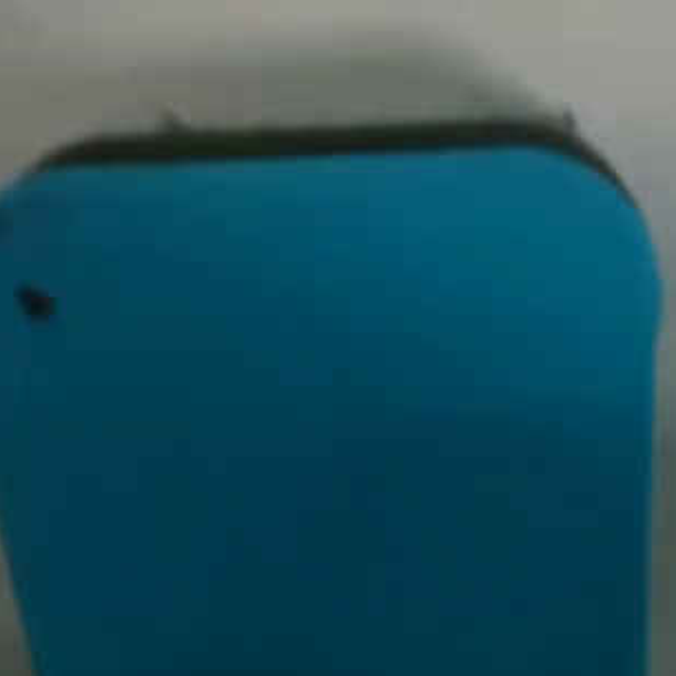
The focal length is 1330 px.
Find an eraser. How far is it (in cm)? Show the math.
Position in the image: (318, 619)
Edge pixels: (9, 566), (648, 566)
Span in the image = 648 − 9 = 639 px
True span ≈ 5.1 cm
Depth = focal length × true span / span in the image = 1330 × 5.1 / 639 = 10.6 cm
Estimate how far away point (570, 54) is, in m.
0.10
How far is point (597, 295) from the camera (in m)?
0.10
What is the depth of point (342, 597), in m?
0.11
